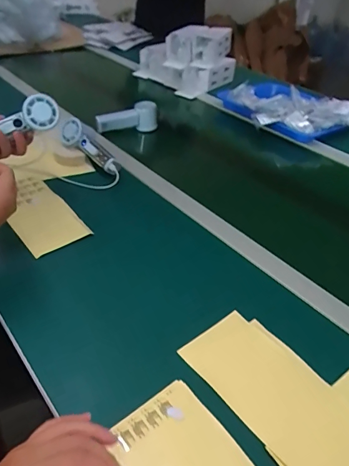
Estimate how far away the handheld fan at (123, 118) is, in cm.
92.6
